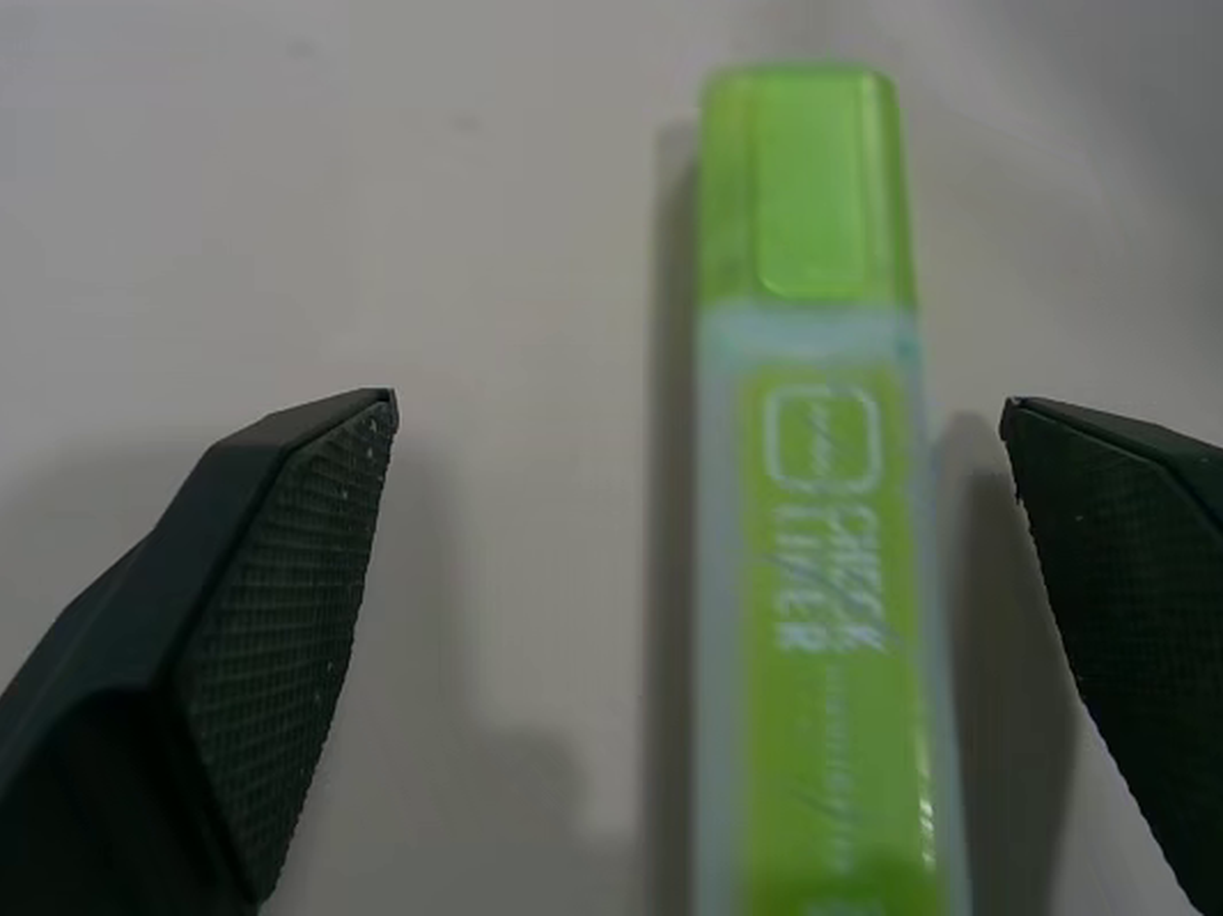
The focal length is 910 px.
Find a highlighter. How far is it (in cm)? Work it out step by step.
Pixel: (811, 575)
Endpoints: (696, 490), (930, 490)
Apparent size = 930 - 696 = 234 px
Real size ≈ 2.1 cm
Depth = focal length × real size / apparent size = 910 × 2.1 / 234 = 8.2 cm
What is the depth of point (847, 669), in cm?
7.5
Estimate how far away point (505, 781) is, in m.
0.095
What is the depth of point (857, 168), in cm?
9.2
